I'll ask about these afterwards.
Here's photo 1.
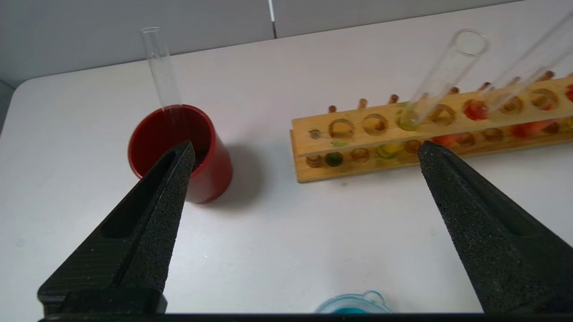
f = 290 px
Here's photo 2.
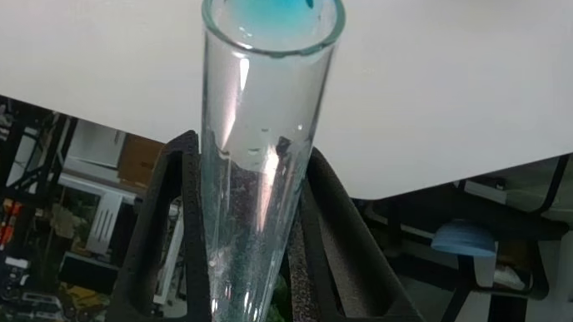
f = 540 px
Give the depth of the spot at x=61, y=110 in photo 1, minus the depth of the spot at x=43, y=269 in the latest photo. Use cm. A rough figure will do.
-229
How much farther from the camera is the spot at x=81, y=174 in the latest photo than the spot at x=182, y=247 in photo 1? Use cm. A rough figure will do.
236
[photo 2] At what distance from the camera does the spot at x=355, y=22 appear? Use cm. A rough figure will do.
22
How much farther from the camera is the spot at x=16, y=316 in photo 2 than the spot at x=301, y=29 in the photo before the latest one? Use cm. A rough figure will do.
241
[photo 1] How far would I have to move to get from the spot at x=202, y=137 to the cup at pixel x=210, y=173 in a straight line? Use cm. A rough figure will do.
7
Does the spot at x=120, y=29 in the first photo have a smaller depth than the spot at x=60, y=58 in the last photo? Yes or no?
No
